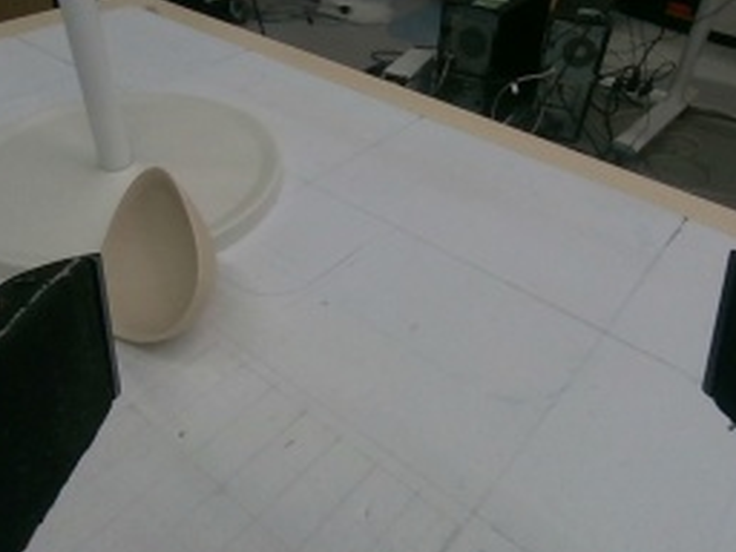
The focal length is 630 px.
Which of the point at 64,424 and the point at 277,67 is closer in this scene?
the point at 64,424

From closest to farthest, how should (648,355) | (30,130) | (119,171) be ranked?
(648,355)
(119,171)
(30,130)

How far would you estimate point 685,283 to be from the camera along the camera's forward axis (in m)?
0.346

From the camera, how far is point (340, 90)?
20.36 inches

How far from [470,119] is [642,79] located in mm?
1905

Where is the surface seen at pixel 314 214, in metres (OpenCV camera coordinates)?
(-0.033, -0.038, 0.378)

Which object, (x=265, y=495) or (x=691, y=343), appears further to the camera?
(x=691, y=343)

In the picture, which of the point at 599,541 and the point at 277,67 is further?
the point at 277,67

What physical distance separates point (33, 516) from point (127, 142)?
35.2 centimetres

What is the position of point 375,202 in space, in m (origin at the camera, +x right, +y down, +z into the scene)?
(0.004, -0.046, 0.392)

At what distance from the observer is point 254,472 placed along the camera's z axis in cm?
24.5

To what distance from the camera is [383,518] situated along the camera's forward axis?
9.23 inches

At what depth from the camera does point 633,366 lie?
0.979ft

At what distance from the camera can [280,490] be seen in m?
0.240

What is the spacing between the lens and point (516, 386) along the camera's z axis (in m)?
0.286

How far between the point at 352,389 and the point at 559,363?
98 mm

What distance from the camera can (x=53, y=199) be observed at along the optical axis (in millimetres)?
359

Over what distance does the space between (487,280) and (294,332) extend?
0.109 m

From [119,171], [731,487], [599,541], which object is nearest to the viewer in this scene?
[599,541]

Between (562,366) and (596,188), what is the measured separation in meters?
0.167

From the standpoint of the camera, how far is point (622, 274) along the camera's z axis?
0.349 m

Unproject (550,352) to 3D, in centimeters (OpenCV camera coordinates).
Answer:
(8.6, 3.6, 30.2)

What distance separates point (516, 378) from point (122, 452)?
0.173m
